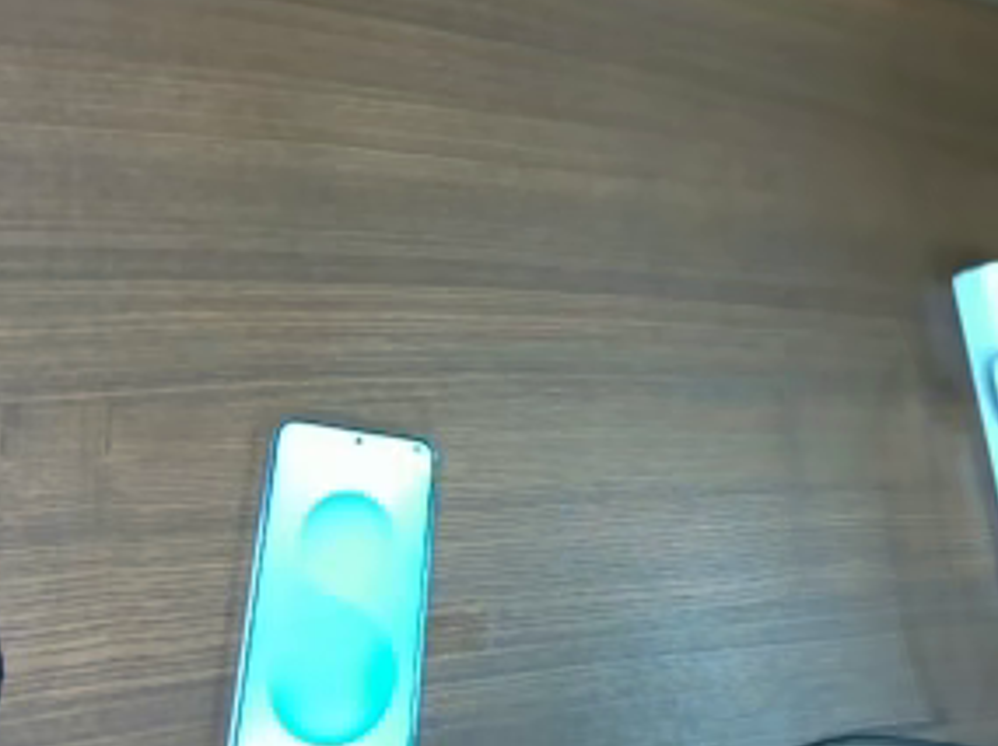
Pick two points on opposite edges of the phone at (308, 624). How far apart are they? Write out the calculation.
True size ~ 6.9 cm
Endpoints: (247, 617), (421, 637)
Size in the image = sqrt((421 - 247)**2 + (637 - 617)**2) = 175 px
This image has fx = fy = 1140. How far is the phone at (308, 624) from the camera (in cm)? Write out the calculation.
Depth = focal length * true size / size in the image = 1140 * 6.9 / 175 = 44.9 cm
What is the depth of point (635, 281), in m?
0.57
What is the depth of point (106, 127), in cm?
46.4
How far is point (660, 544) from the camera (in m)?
0.53
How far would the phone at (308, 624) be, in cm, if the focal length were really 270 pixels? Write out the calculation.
Depth = focal length * true size / size in the image = 270 * 6.9 / 175 = 10.6 cm
